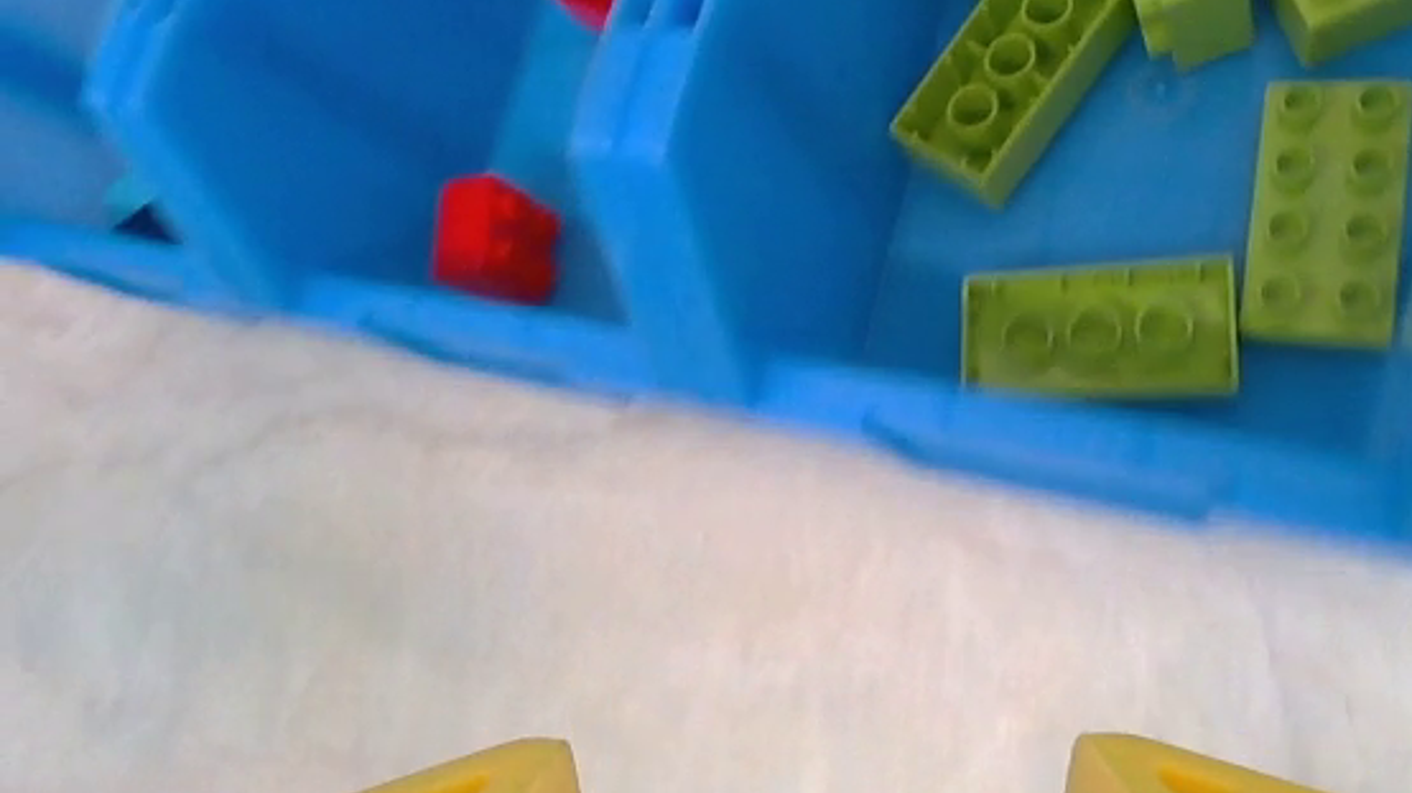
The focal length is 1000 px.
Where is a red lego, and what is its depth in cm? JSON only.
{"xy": [495, 235], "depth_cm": 29.9}
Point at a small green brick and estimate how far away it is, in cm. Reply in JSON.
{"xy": [1334, 154], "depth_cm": 23.4}
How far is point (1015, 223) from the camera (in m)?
0.269
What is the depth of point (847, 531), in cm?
27.0
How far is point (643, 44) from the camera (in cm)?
18.9
